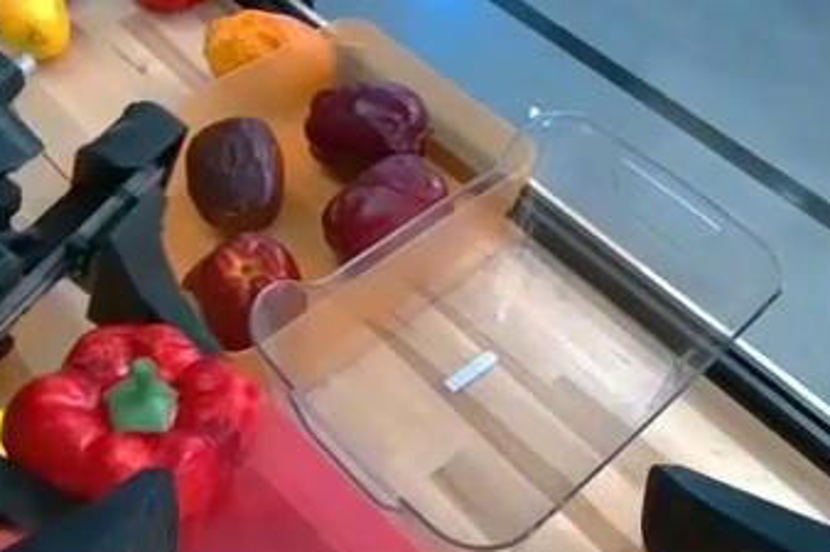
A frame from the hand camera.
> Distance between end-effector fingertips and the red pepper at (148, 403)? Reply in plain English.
The distance separating the red pepper at (148, 403) from the fingertips is 14.2 cm.
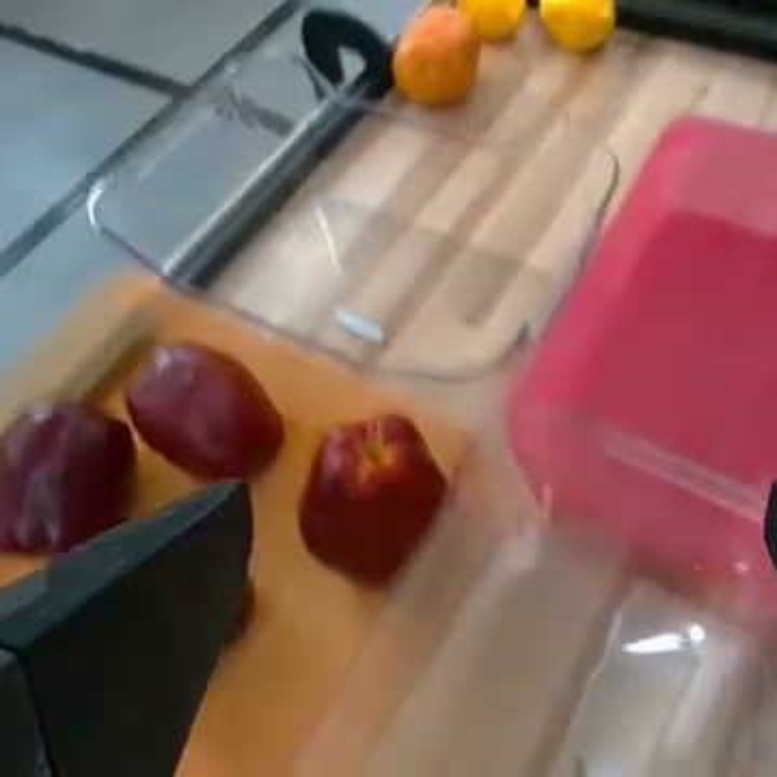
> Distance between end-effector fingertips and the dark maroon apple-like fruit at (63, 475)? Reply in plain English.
The distance separating the dark maroon apple-like fruit at (63, 475) from the fingertips is 31.3 cm.
